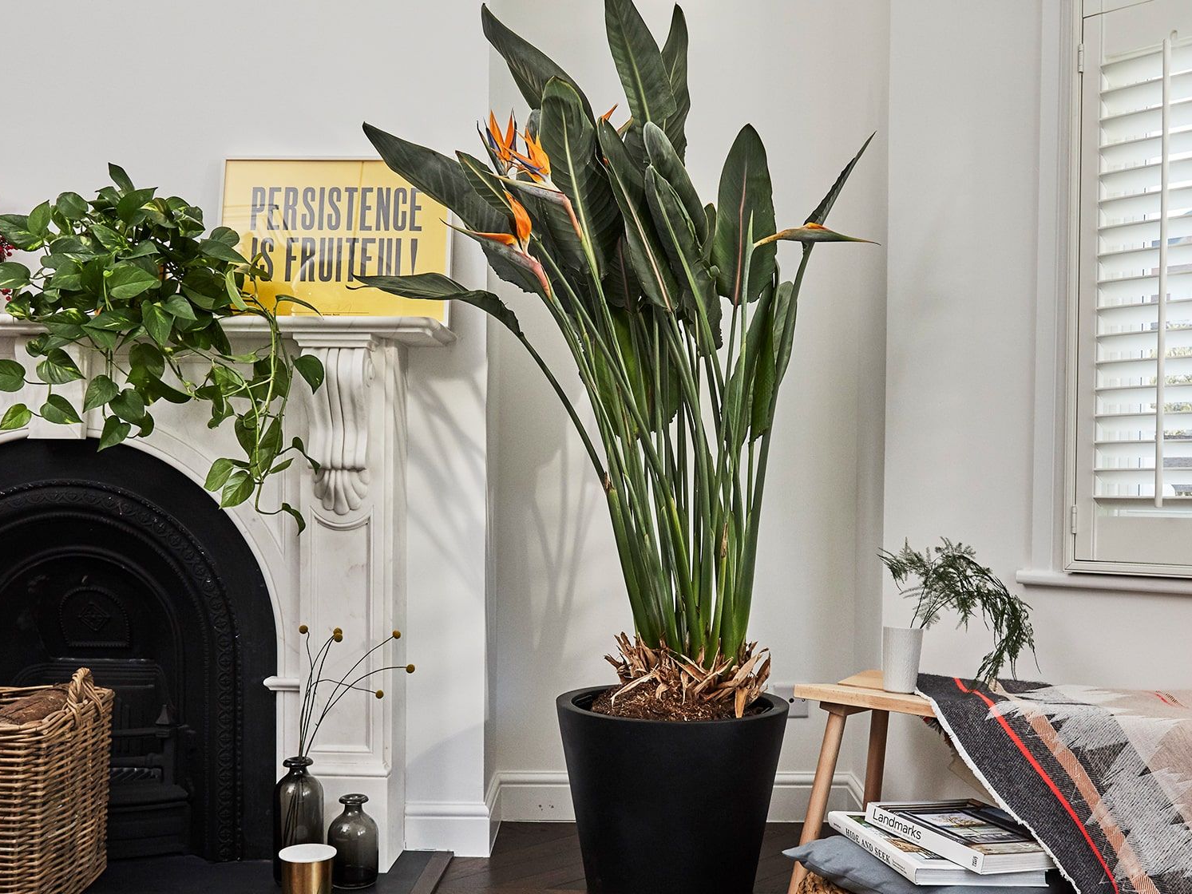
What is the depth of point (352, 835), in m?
2.113
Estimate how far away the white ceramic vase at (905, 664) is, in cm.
177.1
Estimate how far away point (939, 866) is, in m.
1.601
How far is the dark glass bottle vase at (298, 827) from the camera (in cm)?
209.2
